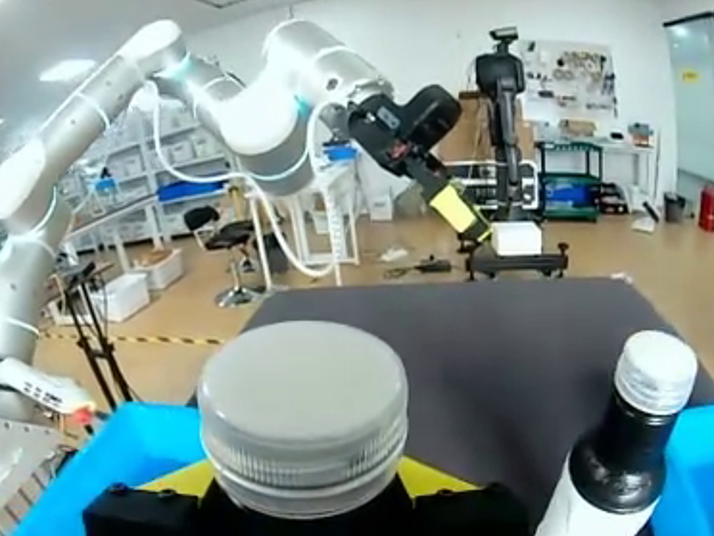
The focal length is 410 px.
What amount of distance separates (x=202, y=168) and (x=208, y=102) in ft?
13.003

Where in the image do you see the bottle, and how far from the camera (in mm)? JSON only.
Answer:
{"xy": [304, 421], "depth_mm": 69}

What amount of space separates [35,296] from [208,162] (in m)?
3.982

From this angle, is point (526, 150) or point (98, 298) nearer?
point (98, 298)

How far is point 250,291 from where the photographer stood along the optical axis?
2.662 m

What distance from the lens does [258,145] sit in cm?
48.3

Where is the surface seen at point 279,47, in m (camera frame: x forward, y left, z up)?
(0.480, 0.097, 0.299)

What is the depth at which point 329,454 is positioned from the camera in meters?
0.067

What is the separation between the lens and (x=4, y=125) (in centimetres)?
397.1

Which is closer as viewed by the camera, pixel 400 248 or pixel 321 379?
pixel 321 379

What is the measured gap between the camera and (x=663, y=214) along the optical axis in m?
3.567

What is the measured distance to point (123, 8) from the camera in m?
2.570

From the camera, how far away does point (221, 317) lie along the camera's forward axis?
239.2 centimetres

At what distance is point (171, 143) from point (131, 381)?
10.345ft

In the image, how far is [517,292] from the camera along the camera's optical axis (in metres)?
0.641

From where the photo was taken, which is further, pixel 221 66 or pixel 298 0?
pixel 221 66

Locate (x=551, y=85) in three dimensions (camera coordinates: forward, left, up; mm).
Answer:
(3770, -2144, 2039)

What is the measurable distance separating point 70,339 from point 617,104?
5.776 m
